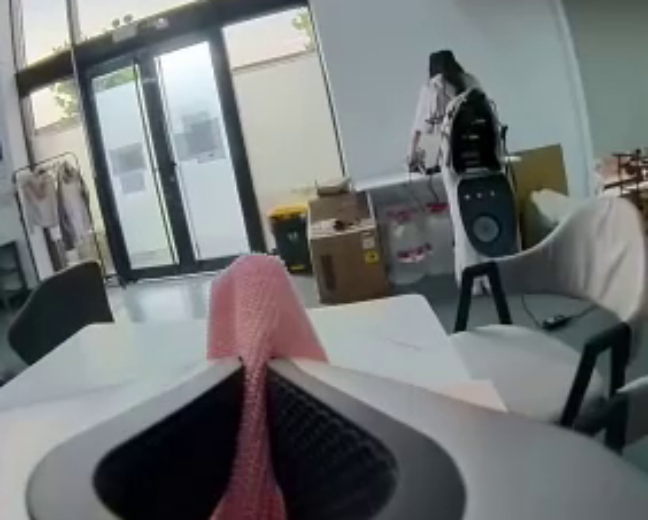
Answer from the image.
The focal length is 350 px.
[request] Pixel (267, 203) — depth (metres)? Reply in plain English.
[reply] The depth at pixel (267, 203) is 3.13 meters.
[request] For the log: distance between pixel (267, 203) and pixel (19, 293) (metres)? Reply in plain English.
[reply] The estimated distance from pixel (19, 293) to pixel (267, 203) is 3.04 meters.
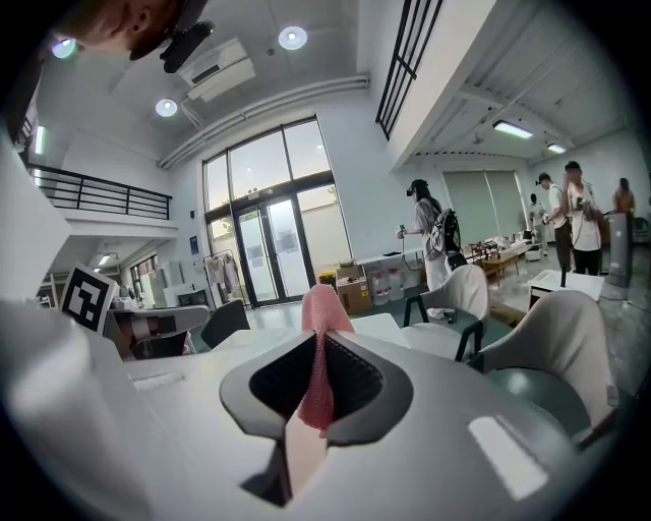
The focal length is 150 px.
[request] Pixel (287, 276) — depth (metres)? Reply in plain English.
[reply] The depth at pixel (287, 276) is 3.28 meters.
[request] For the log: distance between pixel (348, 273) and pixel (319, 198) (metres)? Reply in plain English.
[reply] The estimated distance from pixel (319, 198) to pixel (348, 273) is 1.65 meters.
